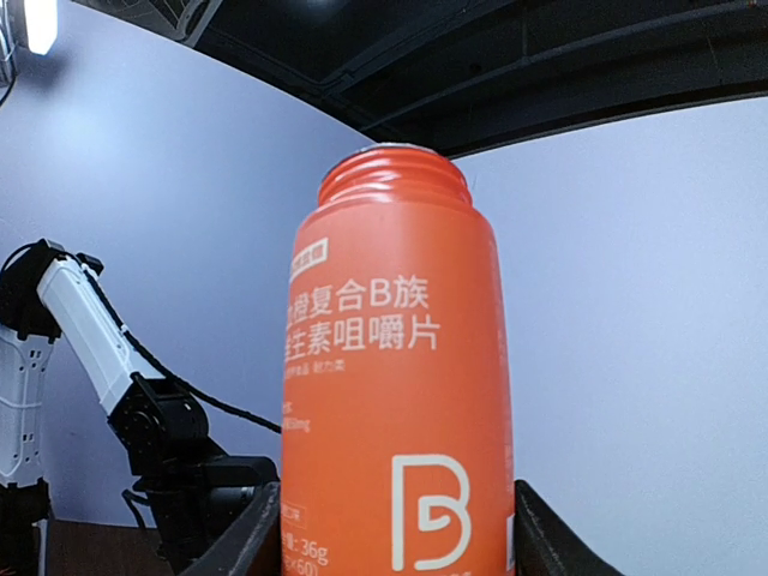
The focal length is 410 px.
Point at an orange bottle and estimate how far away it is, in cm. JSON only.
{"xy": [399, 479], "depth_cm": 6.3}
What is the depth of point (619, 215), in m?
0.675
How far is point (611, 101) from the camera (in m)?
2.125
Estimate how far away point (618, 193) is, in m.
0.686
